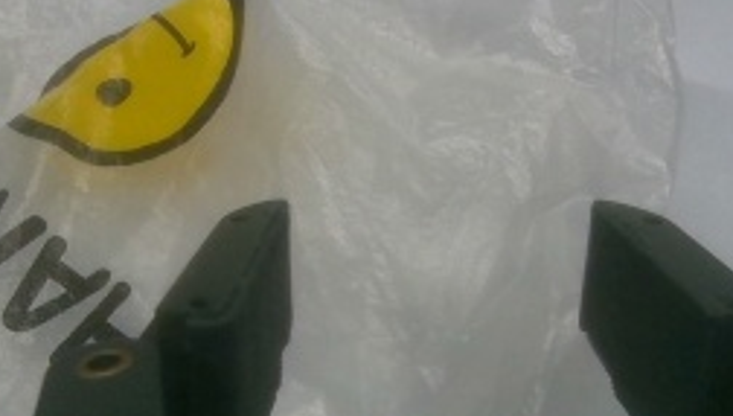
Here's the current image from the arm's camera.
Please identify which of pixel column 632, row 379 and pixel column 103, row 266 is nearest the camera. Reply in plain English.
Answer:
Comparing pixel column 632, row 379 with pixel column 103, row 266, the nearer to the camera is pixel column 632, row 379.
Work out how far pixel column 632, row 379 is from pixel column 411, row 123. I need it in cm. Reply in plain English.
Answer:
Between pixel column 632, row 379 and pixel column 411, row 123, the distance is 14.7 cm.
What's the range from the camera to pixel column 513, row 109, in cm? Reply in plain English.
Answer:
The scene depth at pixel column 513, row 109 is 22.1 cm.
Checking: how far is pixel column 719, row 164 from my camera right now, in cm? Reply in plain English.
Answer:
As far as I can tell, pixel column 719, row 164 is 20.6 cm from the camera.
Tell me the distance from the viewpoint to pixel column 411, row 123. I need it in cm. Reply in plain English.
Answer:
The depth of pixel column 411, row 123 is 22.0 cm.
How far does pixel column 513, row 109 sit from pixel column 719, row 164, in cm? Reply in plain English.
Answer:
The distance from pixel column 719, row 164 to pixel column 513, row 109 is 7.0 cm.
